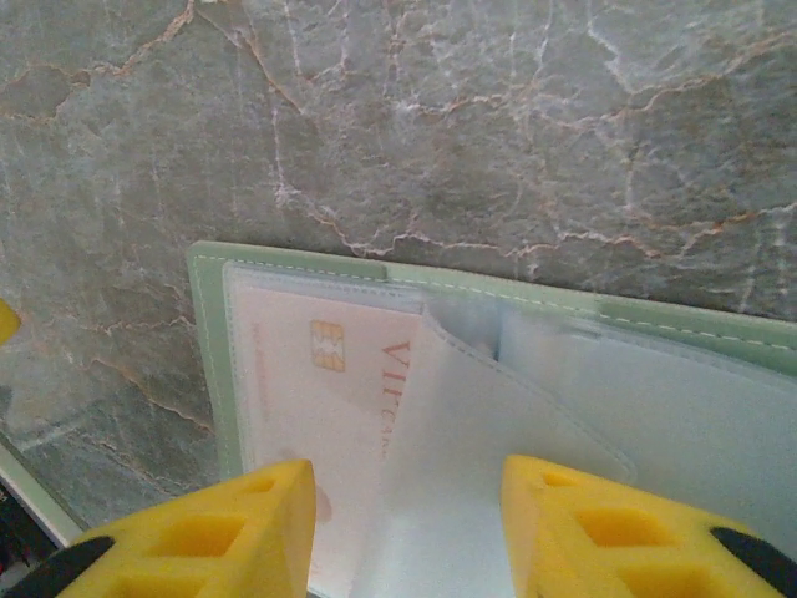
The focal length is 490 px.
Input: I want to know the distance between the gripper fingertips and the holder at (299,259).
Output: 5.6 centimeters, roughly.
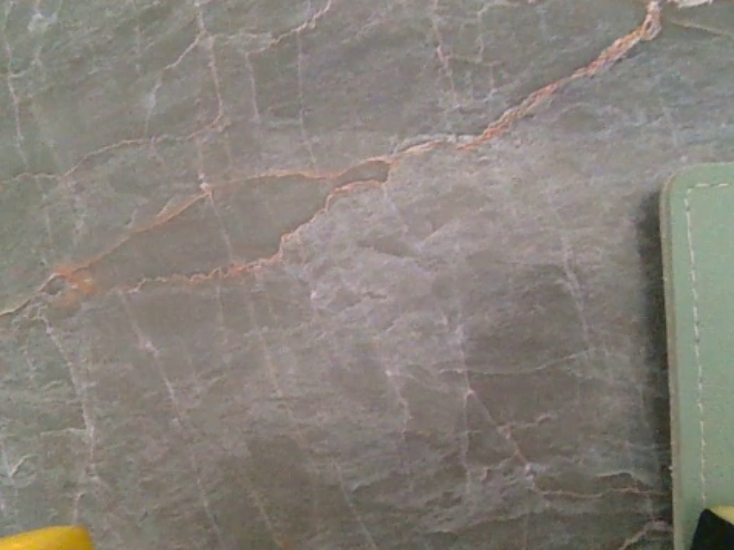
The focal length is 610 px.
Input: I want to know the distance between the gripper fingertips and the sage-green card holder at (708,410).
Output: 5.7 centimeters, roughly.
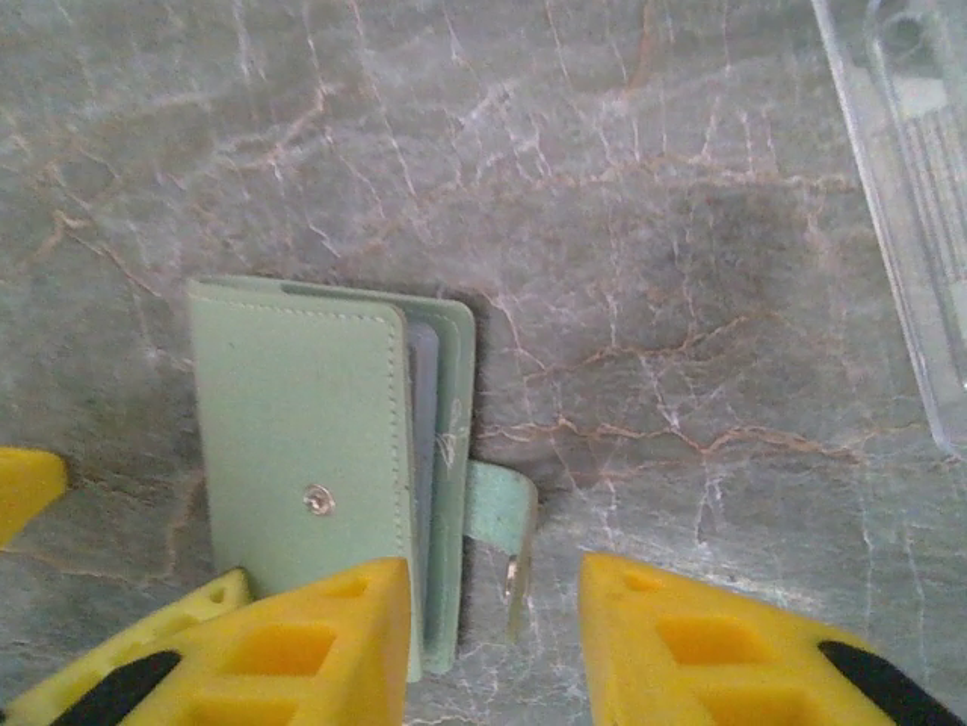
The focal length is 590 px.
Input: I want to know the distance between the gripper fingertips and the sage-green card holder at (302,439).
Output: 7.5 centimeters, roughly.
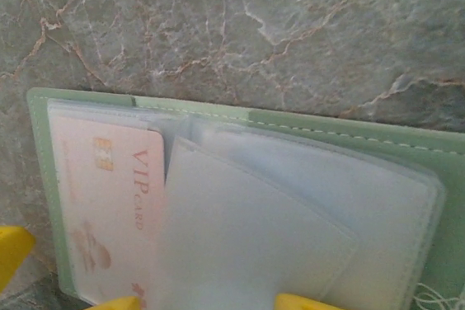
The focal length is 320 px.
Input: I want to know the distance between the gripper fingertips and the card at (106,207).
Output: 5.5 centimeters, roughly.
